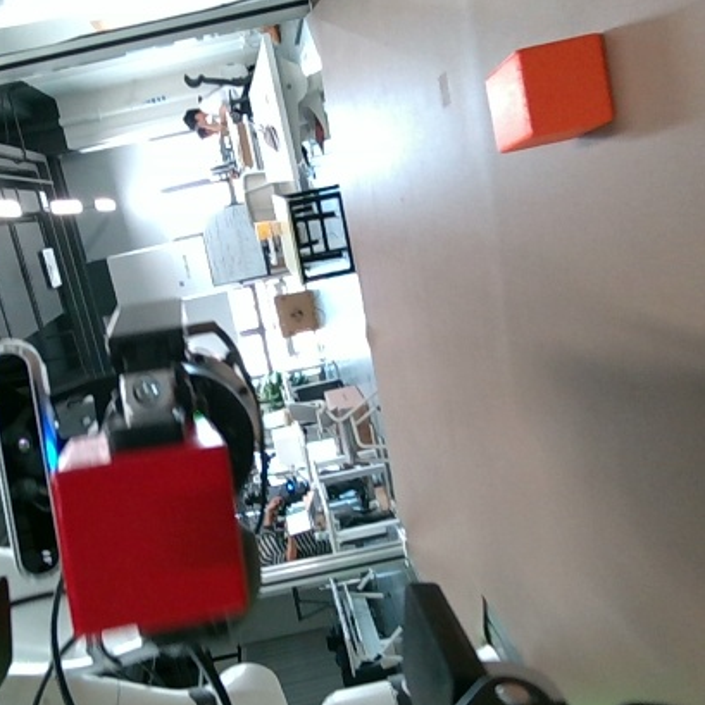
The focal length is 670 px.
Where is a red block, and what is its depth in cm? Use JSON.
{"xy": [550, 97], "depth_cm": 36.8}
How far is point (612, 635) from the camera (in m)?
0.51
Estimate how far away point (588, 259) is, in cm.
42.8
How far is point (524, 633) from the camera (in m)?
0.72
